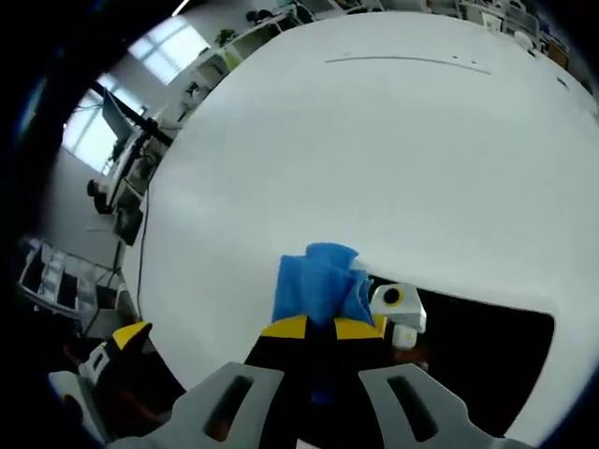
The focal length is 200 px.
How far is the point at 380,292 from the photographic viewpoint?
4.74 inches

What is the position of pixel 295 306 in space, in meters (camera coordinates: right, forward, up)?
(-0.009, 0.109, -0.045)

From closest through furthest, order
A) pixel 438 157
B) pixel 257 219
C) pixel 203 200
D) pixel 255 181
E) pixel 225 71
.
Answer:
1. pixel 438 157
2. pixel 257 219
3. pixel 255 181
4. pixel 203 200
5. pixel 225 71

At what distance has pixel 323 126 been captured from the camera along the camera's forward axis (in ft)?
0.668

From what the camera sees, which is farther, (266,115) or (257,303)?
(266,115)

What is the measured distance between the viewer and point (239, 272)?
18.0 cm

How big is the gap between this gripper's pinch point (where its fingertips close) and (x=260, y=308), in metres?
0.065

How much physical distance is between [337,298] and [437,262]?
0.077 meters

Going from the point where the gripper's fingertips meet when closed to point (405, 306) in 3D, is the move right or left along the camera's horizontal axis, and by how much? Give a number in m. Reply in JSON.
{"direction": "right", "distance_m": 0.049}

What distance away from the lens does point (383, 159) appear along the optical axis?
16.1 cm

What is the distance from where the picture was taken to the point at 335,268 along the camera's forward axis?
0.111 metres

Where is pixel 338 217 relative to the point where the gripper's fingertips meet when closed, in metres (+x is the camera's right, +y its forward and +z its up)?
(0.011, 0.032, 0.065)

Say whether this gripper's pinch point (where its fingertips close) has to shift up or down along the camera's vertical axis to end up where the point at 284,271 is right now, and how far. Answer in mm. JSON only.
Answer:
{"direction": "up", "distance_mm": 28}

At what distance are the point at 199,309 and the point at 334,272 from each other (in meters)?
0.174

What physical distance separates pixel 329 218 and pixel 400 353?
0.116m

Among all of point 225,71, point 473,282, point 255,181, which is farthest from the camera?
point 225,71

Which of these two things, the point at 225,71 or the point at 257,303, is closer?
the point at 257,303

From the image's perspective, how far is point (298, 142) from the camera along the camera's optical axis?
0.209 m

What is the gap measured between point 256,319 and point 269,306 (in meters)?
0.018

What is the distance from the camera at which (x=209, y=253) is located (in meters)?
0.206

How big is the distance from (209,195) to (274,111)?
0.514 ft

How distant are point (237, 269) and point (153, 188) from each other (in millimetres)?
428

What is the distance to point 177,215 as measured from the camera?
0.884ft

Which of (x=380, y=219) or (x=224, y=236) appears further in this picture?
(x=224, y=236)

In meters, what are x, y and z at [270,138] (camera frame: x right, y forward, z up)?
(-0.052, 0.232, 0.116)

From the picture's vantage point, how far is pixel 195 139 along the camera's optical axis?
355 mm

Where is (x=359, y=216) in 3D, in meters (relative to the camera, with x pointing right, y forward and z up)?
(0.038, 0.152, 0.010)
